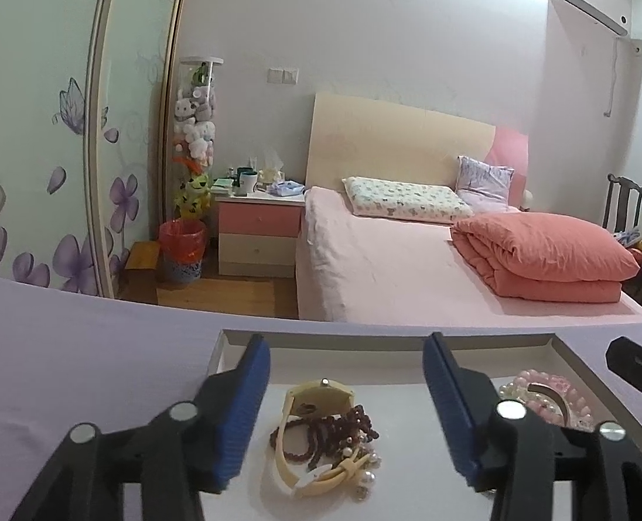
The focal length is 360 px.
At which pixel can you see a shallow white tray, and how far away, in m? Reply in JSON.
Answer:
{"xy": [385, 344], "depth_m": 0.294}

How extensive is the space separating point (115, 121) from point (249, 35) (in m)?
0.981

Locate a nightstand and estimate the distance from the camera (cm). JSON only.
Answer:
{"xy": [259, 230], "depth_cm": 187.6}

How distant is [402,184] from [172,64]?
1549 millimetres

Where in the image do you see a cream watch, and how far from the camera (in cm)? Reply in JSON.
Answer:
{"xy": [317, 397], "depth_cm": 22.1}

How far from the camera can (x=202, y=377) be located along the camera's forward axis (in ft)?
0.873

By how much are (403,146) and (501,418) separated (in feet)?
7.055

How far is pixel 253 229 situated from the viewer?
187.5 centimetres

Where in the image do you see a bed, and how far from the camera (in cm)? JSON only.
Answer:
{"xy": [408, 259], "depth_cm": 132.4}

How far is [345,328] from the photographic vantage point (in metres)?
0.317

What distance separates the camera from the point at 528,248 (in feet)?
3.465

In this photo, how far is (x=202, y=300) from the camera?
1.706 metres

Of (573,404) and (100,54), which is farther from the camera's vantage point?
(100,54)

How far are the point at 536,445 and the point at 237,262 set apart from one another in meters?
1.949

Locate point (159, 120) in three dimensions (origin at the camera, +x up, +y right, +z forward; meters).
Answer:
(0.799, -0.949, 1.818)

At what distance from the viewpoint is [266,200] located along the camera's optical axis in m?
1.814

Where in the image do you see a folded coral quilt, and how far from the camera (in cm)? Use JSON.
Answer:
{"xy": [549, 253], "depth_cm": 104.9}

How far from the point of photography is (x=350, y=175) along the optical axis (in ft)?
6.842

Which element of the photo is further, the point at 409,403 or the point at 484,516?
the point at 409,403

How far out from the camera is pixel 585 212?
7.831ft

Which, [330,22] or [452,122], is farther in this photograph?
[452,122]

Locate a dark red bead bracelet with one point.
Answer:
(332, 432)

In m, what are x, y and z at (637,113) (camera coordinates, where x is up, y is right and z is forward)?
(1.237, 2.628, 1.937)
